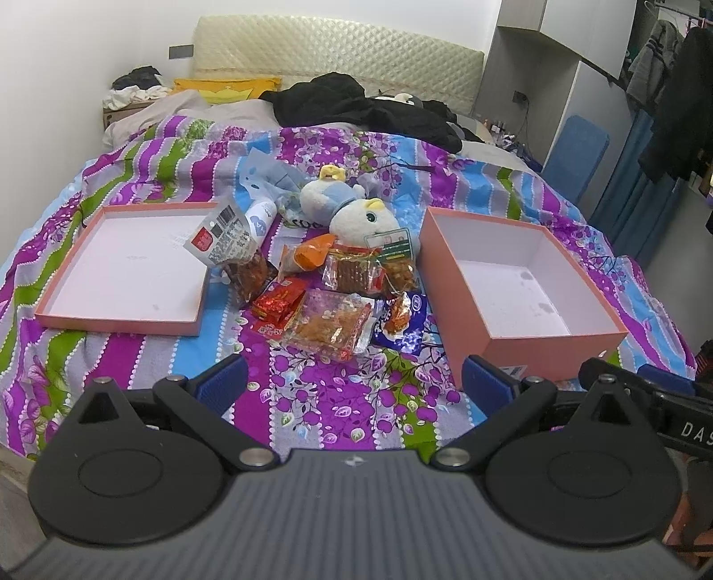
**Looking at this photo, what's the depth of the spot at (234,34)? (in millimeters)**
1477 mm.

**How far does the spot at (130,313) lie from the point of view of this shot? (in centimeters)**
44.1 cm.

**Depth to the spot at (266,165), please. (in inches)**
27.0 in.

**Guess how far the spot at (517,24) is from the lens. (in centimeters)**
136.8 cm.

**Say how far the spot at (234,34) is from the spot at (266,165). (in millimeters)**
1529 mm.

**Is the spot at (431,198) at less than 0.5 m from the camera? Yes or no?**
No.

